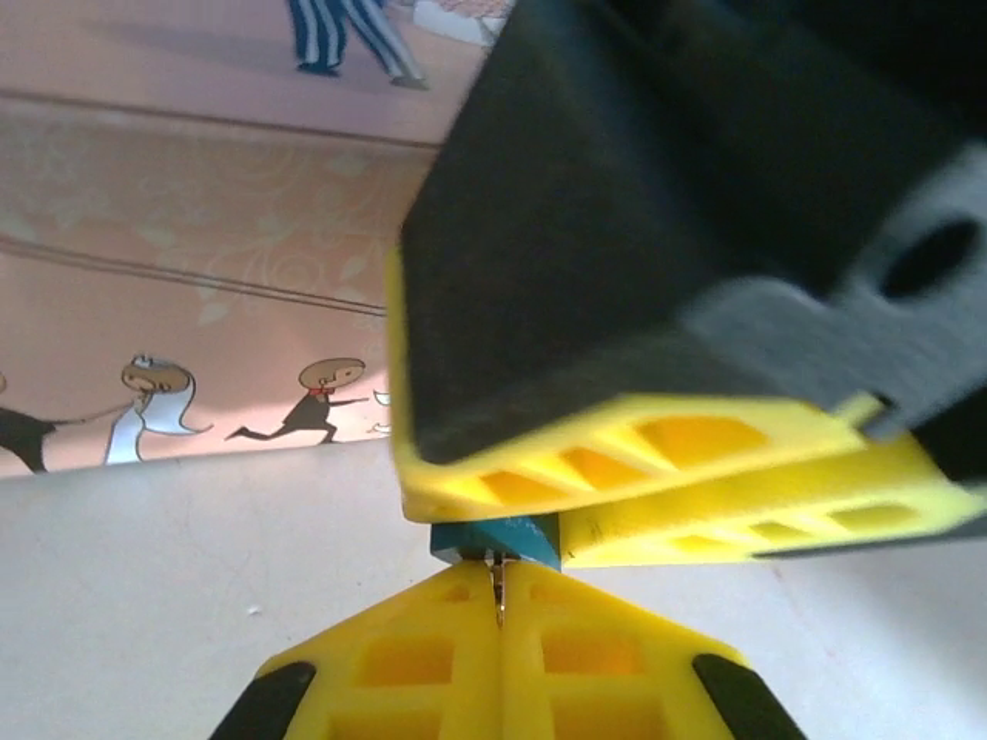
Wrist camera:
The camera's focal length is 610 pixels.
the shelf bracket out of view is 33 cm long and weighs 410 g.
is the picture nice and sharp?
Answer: no, it's a bit soft and grainy
Which horizontal and vertical shift centers the end effector on the spot at <491, 540>? Use millimeters. No need to be exact.
Answer: left by 2, up by 14
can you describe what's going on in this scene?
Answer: yellow gripper fingers reach in from the bottom, and another yellow and black gripper comes in from the right, with a teal object where they meet. behind them is a pale surface and a pink printed sheet with cartoon people on it.
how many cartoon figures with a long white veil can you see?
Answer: there's one cartoon figure with a long white veil.
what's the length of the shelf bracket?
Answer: 33 cm
how far away is the spot at <491, 540> from the camera in this shot
Use millimeters. No need to be exact. Just the number.
Answer: 84
Before grasping the spot at <497, 575>, what lateral and vertical alignment move is needed? Use millimeters. No need to be exact.
Answer: left by 1, up by 9
